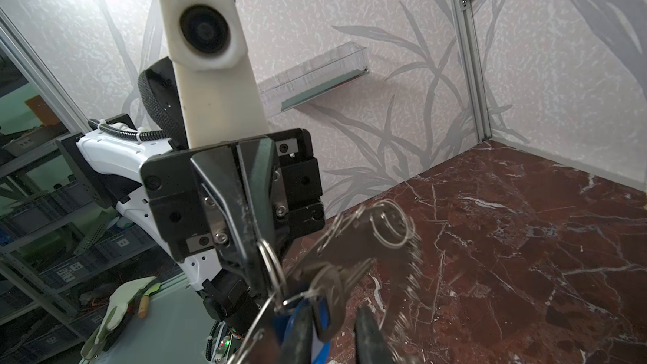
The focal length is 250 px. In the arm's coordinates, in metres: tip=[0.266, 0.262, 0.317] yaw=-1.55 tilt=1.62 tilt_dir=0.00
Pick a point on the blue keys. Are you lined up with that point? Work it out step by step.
Blue keys: at (318, 314)
Spot straight below the gripper: (332, 325)
Offset right in the image: about -0.001 m
Offset up in the image: about -0.001 m
Image right, in the arm's axes = (cos(yaw), sin(yaw)) = (cos(-1.55), sin(-1.55)) = (0.021, -1.000)
Image up, in the arm's axes = (-sin(yaw), cos(yaw)) = (1.000, 0.021)
Move = offset right * image right + offset up * image up = -0.001 * (0.021, -1.000) + (-0.001) * (1.000, 0.021) = (-0.001, 0.001) m
Target = tip + move = (0.266, 0.262) + (-0.001, 0.001) = (0.265, 0.263) m
Distance to move = sqrt((-0.001)^2 + 0.001^2) = 0.001 m
Lined up (within 0.02 m)? 0.001 < 0.02, so yes
